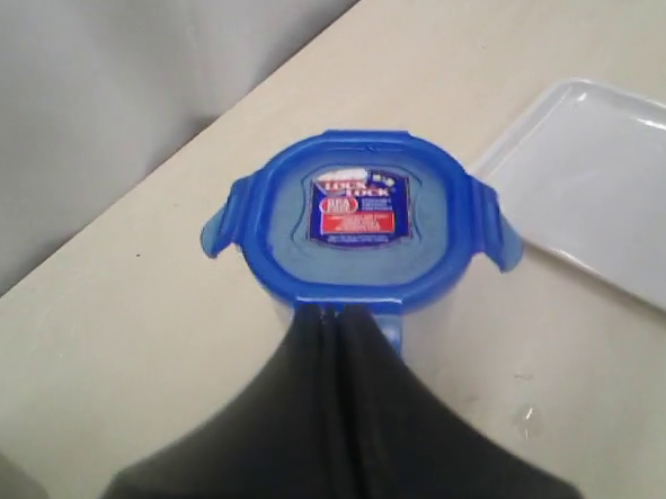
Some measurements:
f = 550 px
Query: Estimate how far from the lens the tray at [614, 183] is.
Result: 40.9 cm
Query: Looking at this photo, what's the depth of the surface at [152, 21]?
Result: 41.0 cm
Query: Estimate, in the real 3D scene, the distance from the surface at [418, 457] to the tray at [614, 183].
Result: 40.4 cm
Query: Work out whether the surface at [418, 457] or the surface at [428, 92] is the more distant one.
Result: the surface at [428, 92]
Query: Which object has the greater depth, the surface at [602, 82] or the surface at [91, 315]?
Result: the surface at [602, 82]
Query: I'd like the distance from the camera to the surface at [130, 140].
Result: 44.6 cm
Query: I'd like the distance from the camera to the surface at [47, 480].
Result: 32.7 cm
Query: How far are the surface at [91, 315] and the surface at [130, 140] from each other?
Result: 14.4 cm
